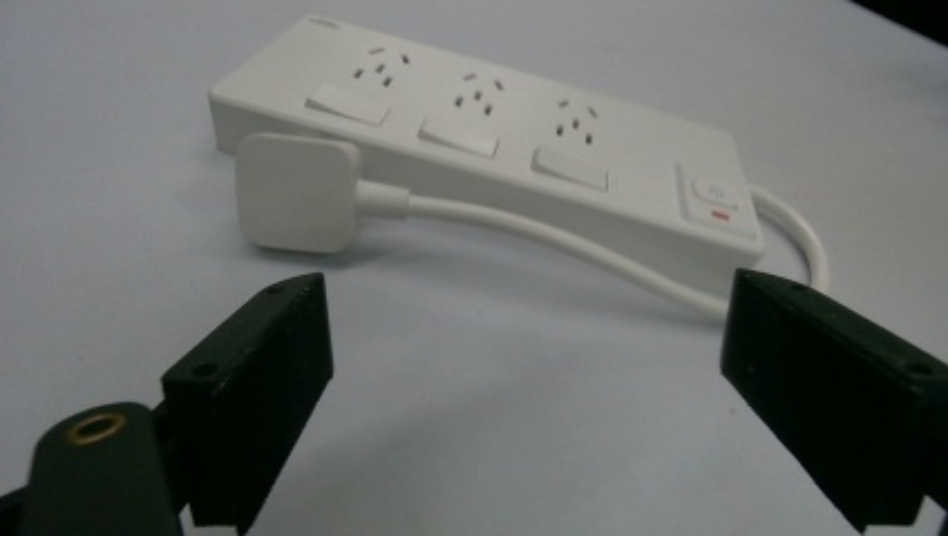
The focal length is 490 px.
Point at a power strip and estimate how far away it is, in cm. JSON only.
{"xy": [472, 132], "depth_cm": 18.7}
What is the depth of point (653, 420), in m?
0.148
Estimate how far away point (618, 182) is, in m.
0.186
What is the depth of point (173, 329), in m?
0.139
